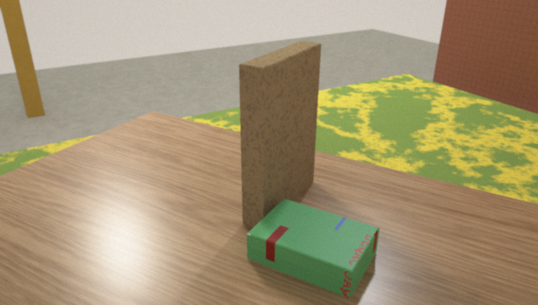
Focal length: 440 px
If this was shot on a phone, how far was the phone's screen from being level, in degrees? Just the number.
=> 64
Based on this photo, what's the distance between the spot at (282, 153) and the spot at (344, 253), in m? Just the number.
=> 0.092
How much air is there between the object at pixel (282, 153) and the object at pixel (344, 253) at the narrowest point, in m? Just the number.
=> 0.007
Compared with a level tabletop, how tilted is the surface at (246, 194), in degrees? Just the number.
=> 90
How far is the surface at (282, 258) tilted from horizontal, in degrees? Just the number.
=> 90
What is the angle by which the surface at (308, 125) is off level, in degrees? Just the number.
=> 90
